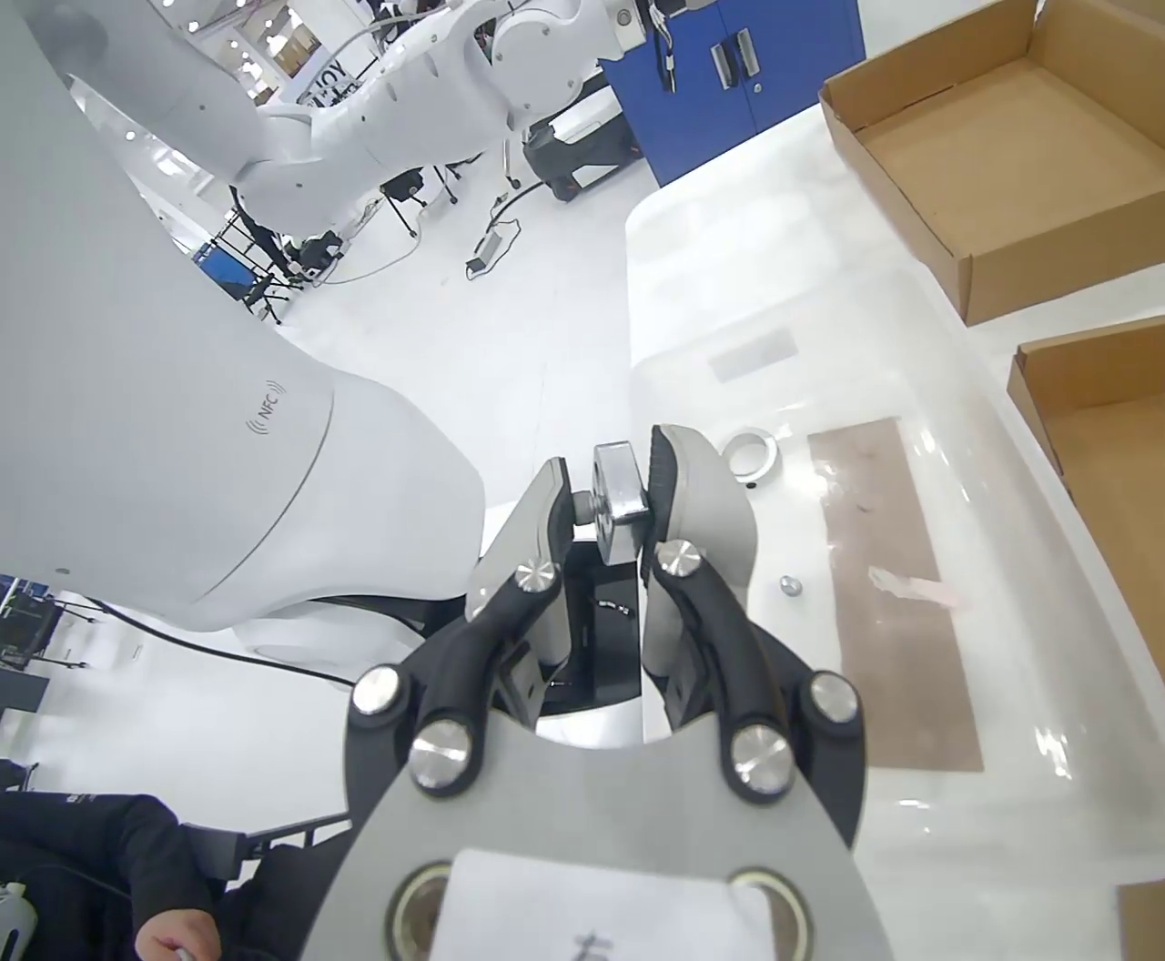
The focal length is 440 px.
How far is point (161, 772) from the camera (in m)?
1.61
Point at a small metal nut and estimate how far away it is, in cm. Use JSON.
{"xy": [791, 584], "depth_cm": 28.8}
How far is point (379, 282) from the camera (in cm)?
294.8
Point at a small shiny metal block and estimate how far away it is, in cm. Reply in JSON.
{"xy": [619, 505], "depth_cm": 11.3}
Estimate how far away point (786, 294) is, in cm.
40.7
